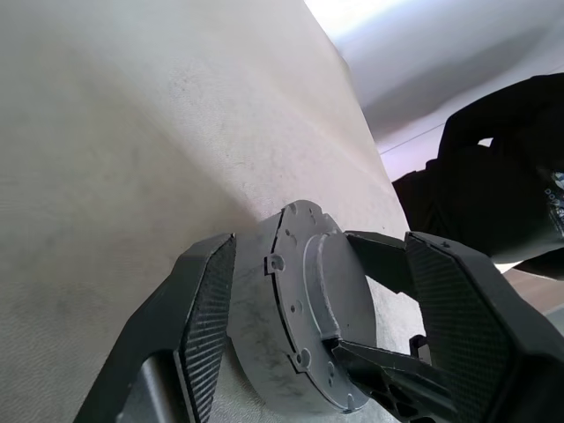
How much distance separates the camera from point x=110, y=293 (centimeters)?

10 cm.

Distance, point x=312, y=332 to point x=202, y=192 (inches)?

3 in.

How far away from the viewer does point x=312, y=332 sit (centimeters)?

12 cm.

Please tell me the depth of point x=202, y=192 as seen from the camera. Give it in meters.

0.15 m.

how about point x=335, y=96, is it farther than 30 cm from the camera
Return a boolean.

True

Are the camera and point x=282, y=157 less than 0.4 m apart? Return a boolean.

True

